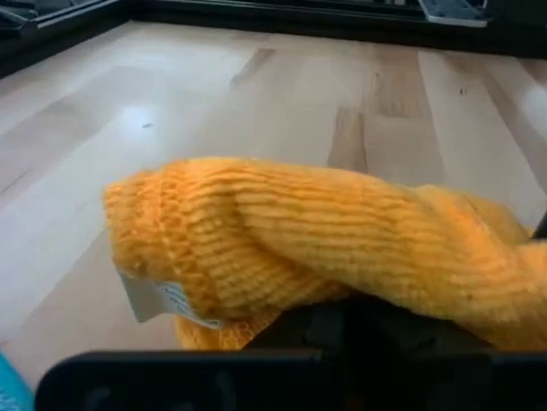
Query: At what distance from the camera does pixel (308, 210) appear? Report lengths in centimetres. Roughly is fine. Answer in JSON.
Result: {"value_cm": 7}
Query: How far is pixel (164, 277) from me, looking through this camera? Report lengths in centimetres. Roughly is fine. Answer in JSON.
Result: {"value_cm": 7}
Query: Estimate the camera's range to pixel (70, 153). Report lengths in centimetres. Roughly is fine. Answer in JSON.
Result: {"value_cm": 17}
